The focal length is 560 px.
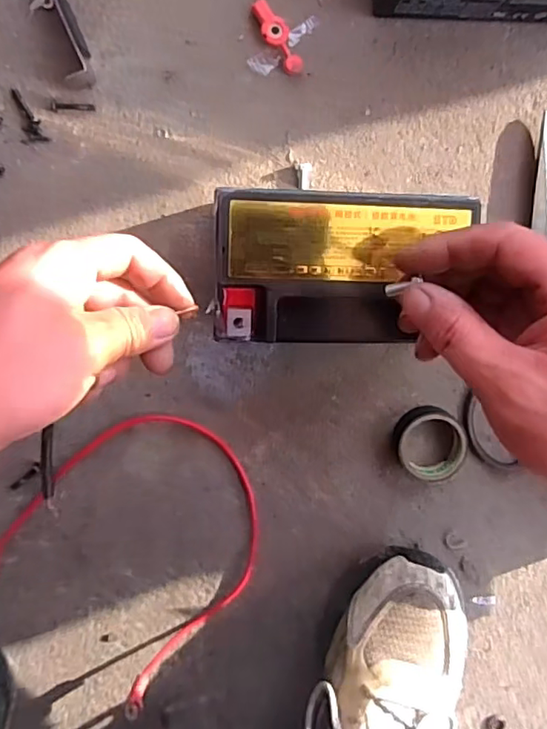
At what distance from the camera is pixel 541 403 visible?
0.20 m

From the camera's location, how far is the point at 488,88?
14.14 inches

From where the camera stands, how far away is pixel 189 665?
441 mm

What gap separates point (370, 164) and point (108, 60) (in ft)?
0.59

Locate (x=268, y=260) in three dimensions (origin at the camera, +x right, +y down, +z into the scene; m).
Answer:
(-0.002, -0.055, 0.291)

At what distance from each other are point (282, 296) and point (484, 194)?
0.18 metres

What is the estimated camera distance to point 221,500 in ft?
1.37

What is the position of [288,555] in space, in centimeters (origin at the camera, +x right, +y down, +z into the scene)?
(1.2, 13.8, 42.7)

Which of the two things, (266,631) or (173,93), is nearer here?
(173,93)

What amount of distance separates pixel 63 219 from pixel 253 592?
294mm

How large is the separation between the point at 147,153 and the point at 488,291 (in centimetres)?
23.4

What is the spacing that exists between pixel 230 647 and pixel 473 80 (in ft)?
1.45

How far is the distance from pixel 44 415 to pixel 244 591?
0.26m

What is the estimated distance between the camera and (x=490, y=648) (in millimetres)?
450

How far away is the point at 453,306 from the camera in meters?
0.22

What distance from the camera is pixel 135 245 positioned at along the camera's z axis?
27.0 cm

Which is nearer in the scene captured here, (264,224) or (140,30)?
(264,224)

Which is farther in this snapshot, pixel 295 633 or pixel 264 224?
pixel 295 633

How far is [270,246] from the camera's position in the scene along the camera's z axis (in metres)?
0.29

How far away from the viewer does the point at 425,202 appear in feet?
0.94

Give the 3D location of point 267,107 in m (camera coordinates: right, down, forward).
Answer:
(-0.004, -0.169, 0.356)

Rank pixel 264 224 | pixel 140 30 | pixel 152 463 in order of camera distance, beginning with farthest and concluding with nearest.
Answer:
1. pixel 152 463
2. pixel 140 30
3. pixel 264 224

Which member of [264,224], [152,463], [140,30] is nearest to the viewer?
[264,224]
